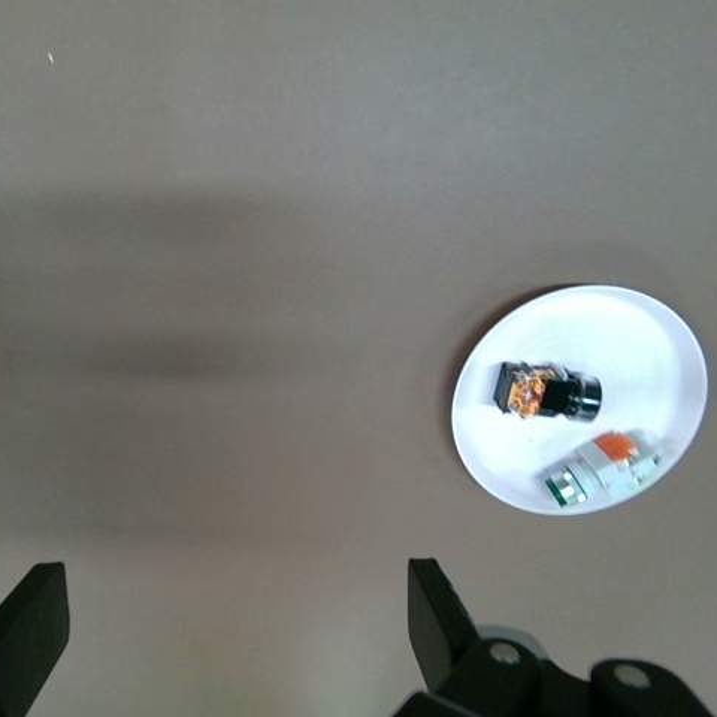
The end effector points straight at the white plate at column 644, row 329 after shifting 28 centimetres to the right and 5 centimetres up.
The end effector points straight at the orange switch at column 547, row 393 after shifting 21 centimetres to the right and 1 centimetre up.
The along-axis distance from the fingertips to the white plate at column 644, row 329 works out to 26 centimetres.
